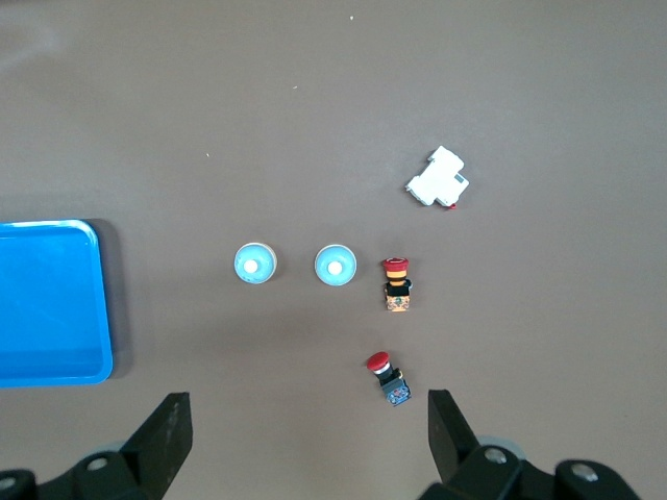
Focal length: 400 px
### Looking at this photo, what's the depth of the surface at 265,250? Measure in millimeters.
The surface at 265,250 sits about 594 mm away.

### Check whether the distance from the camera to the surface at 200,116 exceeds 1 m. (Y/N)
N.

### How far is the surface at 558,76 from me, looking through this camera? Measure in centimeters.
Looks like 57.9 cm.

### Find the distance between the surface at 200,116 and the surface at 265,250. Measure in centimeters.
Estimated: 22.9 cm.

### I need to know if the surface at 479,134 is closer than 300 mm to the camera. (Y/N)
N.

